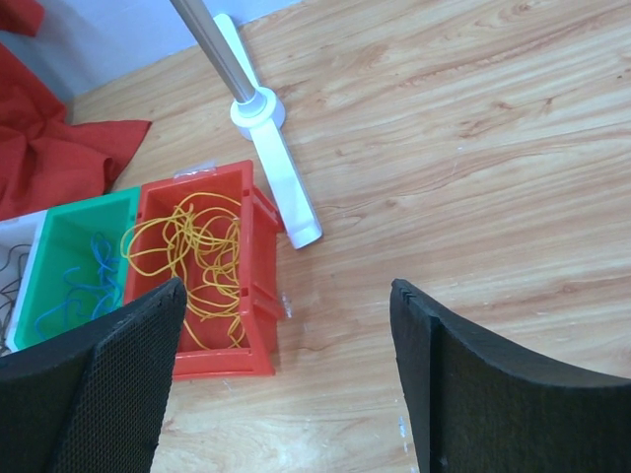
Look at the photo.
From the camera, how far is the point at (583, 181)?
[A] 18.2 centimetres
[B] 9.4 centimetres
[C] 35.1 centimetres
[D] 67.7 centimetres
[C] 35.1 centimetres

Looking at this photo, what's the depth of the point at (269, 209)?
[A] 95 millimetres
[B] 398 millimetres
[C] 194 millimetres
[B] 398 millimetres

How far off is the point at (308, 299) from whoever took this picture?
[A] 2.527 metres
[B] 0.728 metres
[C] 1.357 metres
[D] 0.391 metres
[D] 0.391 metres

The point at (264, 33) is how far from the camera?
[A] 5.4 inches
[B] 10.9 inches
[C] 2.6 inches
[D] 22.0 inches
[D] 22.0 inches

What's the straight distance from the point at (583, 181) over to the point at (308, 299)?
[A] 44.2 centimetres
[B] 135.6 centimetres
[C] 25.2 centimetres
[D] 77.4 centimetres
[C] 25.2 centimetres

